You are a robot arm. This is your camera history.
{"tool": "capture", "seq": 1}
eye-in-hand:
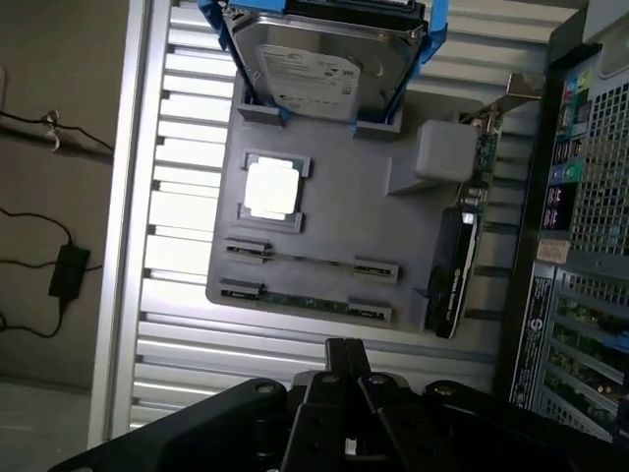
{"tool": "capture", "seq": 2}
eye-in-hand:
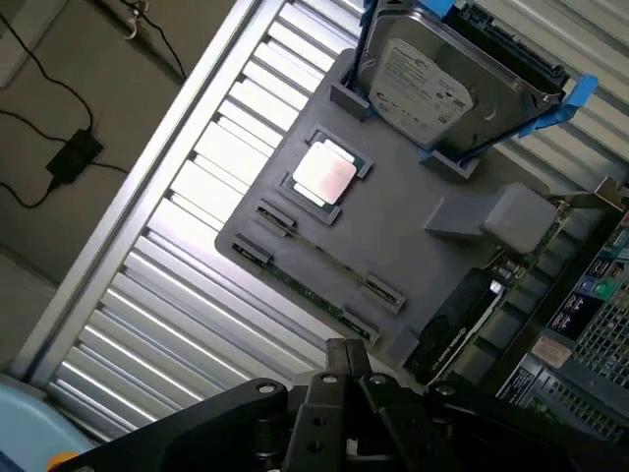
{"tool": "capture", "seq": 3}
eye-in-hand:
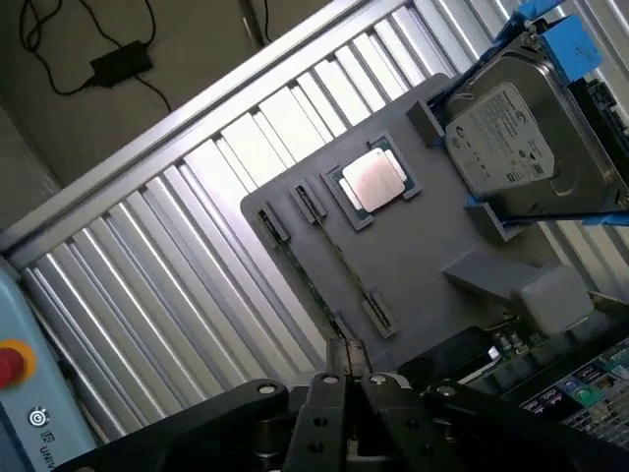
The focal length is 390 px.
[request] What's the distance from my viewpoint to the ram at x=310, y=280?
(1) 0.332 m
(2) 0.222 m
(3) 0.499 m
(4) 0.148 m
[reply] 1
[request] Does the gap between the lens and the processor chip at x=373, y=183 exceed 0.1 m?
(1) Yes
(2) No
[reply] 1
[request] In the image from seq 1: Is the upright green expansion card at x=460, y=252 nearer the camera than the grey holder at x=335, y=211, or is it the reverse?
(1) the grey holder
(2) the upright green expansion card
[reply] 2
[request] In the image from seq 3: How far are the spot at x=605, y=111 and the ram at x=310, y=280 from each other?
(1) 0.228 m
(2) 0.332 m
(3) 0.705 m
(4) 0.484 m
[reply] 1
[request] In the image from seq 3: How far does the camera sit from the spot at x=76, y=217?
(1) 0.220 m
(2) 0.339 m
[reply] 2
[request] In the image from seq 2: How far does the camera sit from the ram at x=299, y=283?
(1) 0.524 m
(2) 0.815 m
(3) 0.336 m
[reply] 3
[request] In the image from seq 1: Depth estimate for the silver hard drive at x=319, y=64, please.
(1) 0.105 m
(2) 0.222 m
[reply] 2
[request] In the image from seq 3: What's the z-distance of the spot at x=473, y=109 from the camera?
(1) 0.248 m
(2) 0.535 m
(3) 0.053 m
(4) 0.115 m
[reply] 1
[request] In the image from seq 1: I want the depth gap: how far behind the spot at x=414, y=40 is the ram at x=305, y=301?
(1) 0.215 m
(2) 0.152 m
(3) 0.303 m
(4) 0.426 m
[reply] 2
